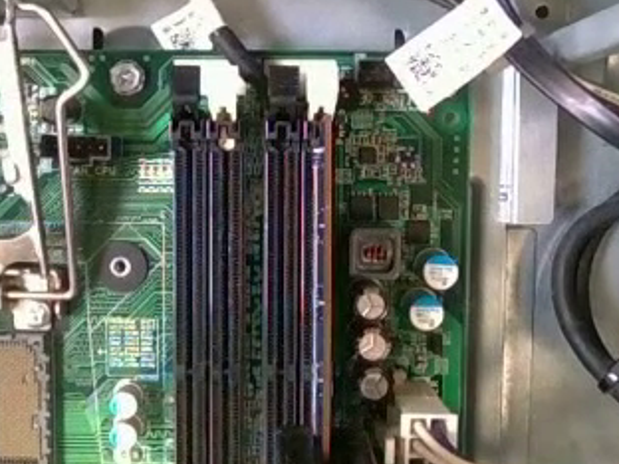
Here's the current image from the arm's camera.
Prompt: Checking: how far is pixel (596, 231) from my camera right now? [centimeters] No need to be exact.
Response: Roughly 19 centimeters from the viewpoint.

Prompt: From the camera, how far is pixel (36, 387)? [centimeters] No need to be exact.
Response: Approximately 18 centimeters.

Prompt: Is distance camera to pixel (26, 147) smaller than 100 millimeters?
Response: No.

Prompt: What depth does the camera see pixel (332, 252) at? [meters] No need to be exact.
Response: About 0.18 meters from the camera.

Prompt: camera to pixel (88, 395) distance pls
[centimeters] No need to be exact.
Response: That's 18 centimeters.

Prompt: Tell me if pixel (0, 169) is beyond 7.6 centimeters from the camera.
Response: Yes.

